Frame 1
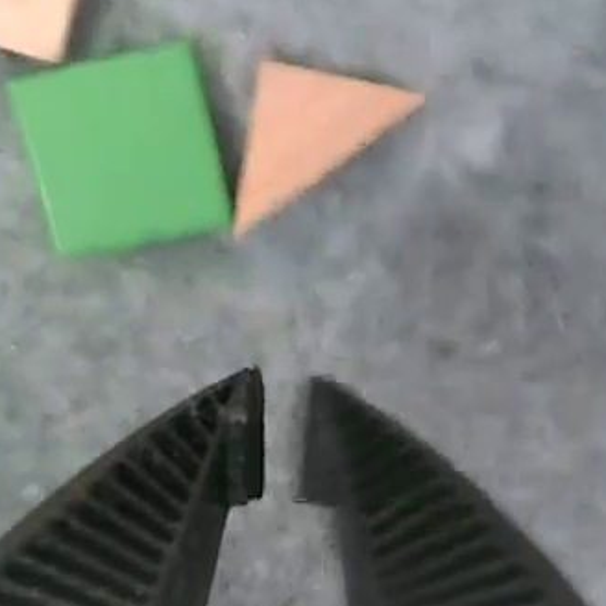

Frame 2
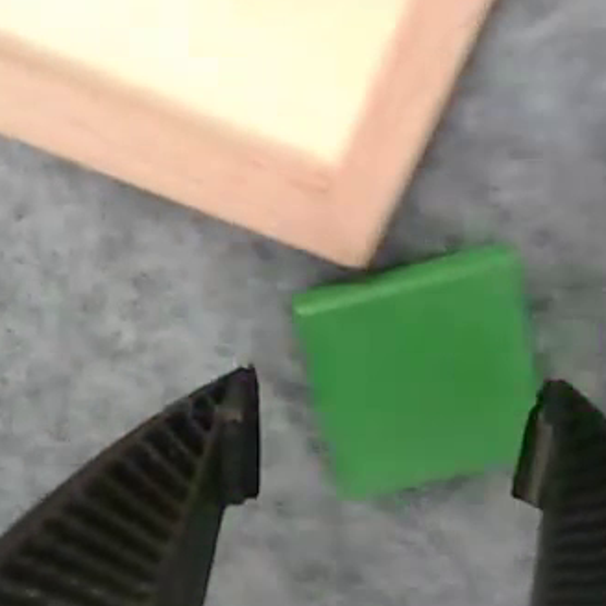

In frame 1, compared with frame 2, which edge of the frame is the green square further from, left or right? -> right
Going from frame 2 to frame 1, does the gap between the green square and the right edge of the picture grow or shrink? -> grow
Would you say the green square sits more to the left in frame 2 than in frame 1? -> no
